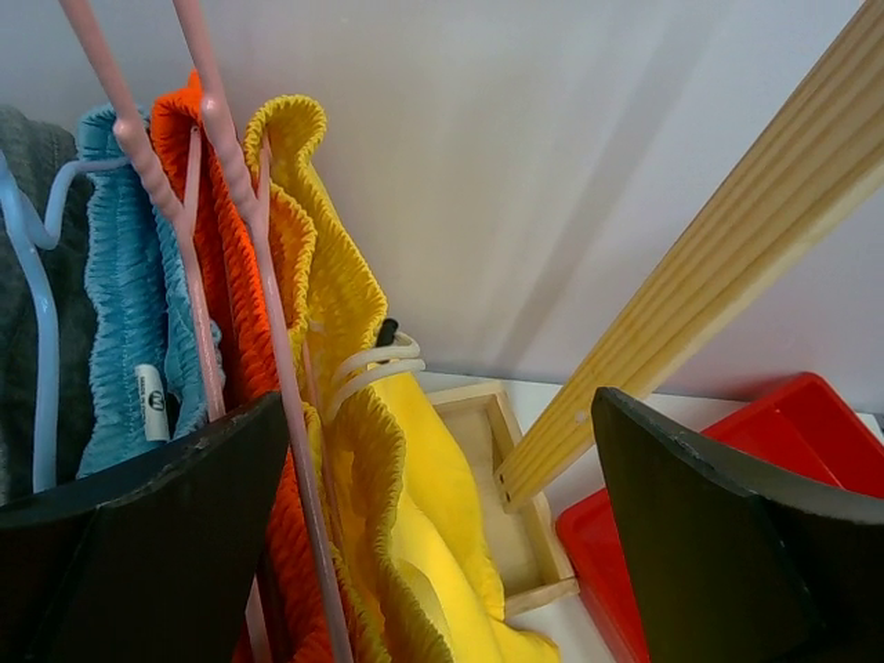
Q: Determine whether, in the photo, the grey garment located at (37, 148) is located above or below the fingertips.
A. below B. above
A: B
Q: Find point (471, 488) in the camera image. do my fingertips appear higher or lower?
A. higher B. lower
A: A
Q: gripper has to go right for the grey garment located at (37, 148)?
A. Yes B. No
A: B
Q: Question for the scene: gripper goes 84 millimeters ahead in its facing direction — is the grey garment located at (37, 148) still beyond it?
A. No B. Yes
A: B
